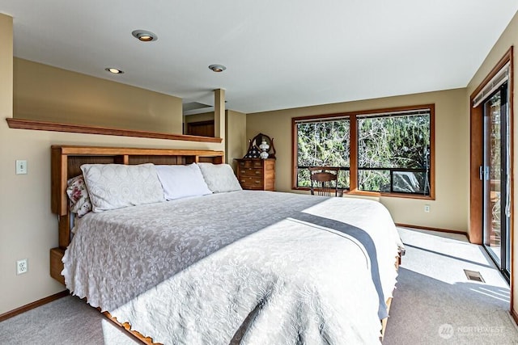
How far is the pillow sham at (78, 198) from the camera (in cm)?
227.9
